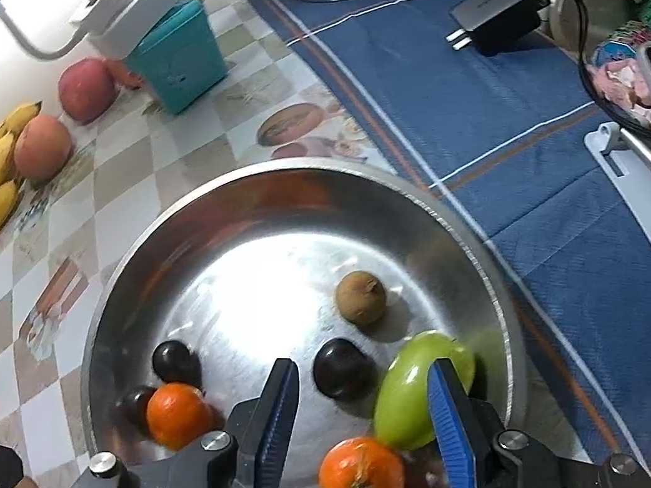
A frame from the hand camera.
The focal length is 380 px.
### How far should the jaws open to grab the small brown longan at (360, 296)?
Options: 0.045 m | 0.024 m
0.024 m

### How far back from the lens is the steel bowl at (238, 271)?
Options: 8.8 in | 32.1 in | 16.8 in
8.8 in

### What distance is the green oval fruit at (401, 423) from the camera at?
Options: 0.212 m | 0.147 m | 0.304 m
0.147 m

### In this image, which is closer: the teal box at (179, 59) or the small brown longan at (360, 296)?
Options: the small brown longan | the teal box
the small brown longan

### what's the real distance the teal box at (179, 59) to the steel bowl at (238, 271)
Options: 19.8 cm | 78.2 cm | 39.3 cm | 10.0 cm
19.8 cm

